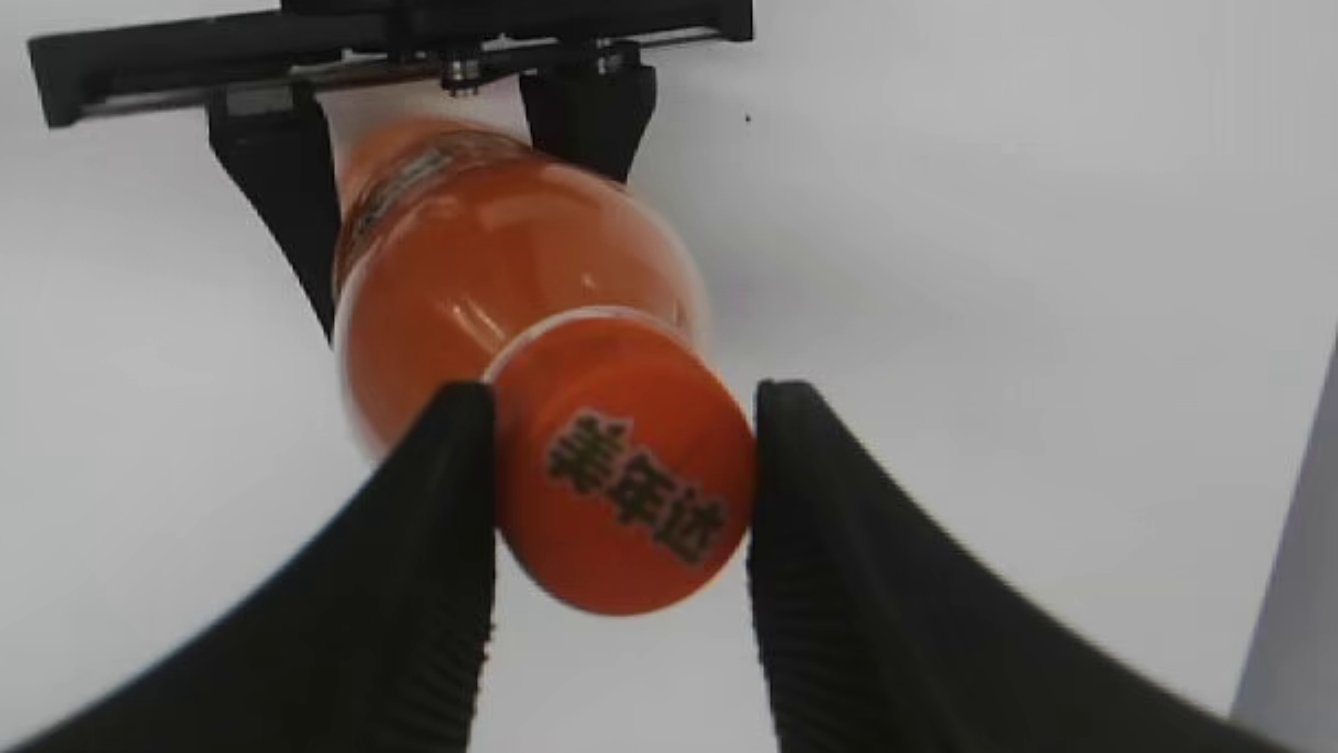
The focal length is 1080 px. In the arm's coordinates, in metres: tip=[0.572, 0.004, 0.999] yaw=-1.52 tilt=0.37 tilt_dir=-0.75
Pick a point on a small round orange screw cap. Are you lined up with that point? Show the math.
Small round orange screw cap: at (628, 489)
Where the gripper would land: (628, 465)
Offset right in the image ~ -0.002 m
Offset up in the image ~ 0.000 m
Image right, in the arm's axes = (cos(yaw), sin(yaw)) = (cos(-1.52), sin(-1.52)) = (0.051, -0.999)
Image up, in the arm's axes = (-sin(yaw), cos(yaw)) = (0.999, 0.051)
Move = offset right * image right + offset up * image up = -0.002 * (0.051, -0.999) + 0.000 * (0.999, 0.051) = (0.000, 0.002) m
New position = tip + move = (0.572, 0.004) + (0.000, 0.002) = (0.572, 0.006) m
Length of the move = sqrt(0.000**2 + 0.002**2) = 0.002 m
Lined up (within 0.02 m)? 0.002 < 0.02, so yes
